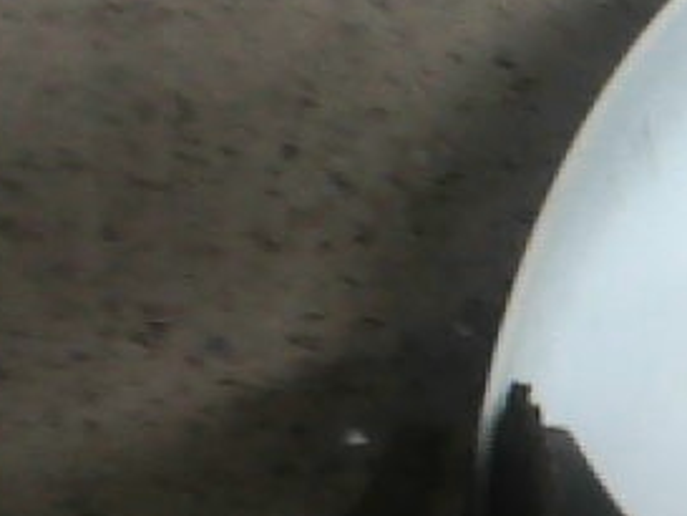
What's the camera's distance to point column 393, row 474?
11.4 centimeters

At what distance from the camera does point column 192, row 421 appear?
16.0 centimeters

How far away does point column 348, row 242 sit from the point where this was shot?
17.0 centimeters

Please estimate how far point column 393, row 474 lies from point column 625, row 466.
5.4 centimeters

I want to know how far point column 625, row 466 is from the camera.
15.7 centimeters

